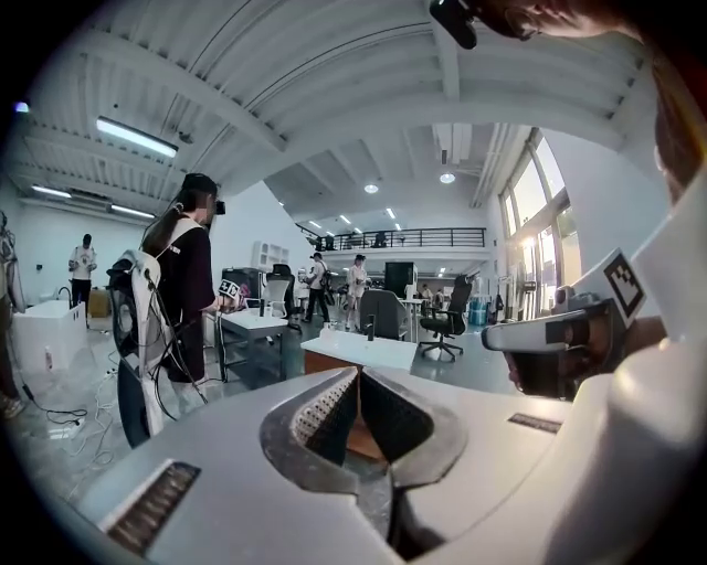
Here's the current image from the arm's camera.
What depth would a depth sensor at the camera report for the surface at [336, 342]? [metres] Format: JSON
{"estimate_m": 1.02}

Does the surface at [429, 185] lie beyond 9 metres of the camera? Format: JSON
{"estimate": false}

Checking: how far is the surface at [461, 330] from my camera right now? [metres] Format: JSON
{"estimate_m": 1.92}

